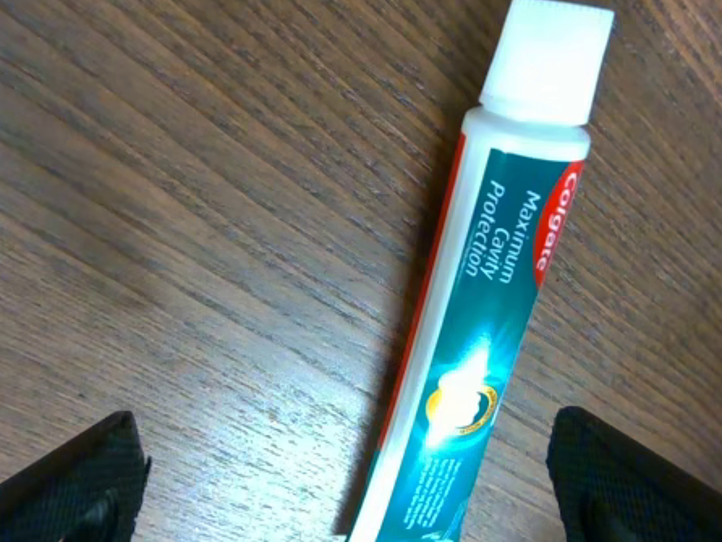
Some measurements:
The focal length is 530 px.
How wide do my fingers need to spread to hold the white cap located at (543, 71)?
In reality, the white cap located at (543, 71) is 17 millimetres wide.
What's the z-distance of the tube located at (522, 151) from the camera?
The camera is separated from the tube located at (522, 151) by 89 millimetres.
depth of the white cap located at (543, 71)
From the viewpoint of this photo, the white cap located at (543, 71) is 87 millimetres away.
Calculate the distance from the tube located at (522, 151) to the white cap located at (543, 71).
The segment joining the tube located at (522, 151) and the white cap located at (543, 71) has a length of 13 millimetres.
